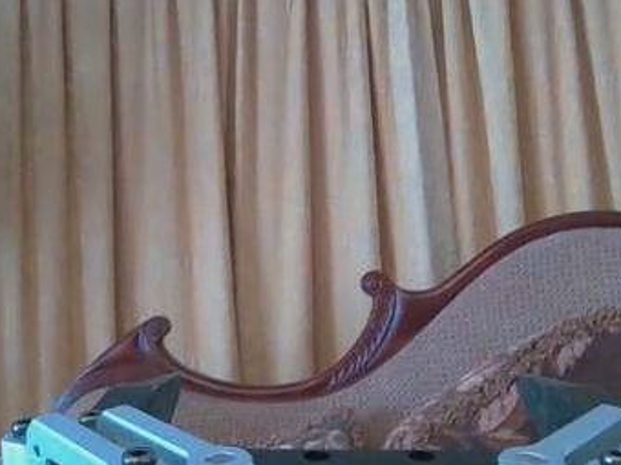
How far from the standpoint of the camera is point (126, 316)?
7.805ft

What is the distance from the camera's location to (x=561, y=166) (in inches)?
88.28

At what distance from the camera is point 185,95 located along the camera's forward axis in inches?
93.84

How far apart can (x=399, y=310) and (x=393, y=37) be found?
97.3 cm

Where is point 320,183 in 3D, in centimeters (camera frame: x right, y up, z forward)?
(3.3, 16.0, 232.1)

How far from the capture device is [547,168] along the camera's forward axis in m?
2.249

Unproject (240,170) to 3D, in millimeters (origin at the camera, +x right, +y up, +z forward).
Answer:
(-230, 205, 2355)

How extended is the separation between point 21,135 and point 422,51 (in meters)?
1.378

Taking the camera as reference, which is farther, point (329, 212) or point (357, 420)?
point (329, 212)

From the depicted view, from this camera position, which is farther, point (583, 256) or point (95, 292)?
point (95, 292)

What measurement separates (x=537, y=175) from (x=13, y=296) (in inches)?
69.99

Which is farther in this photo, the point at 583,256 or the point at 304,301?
the point at 304,301

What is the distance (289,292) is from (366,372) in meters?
0.621

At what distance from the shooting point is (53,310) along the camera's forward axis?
2.413 metres

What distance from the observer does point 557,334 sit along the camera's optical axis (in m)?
1.443

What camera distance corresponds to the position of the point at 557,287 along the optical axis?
64.08 inches

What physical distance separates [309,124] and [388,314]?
81.0 cm

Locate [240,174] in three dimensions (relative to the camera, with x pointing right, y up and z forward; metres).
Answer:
(-0.230, 0.193, 2.354)

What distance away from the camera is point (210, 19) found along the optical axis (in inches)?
92.23

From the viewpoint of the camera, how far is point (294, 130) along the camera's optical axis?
230.9 cm

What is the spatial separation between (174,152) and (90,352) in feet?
2.370
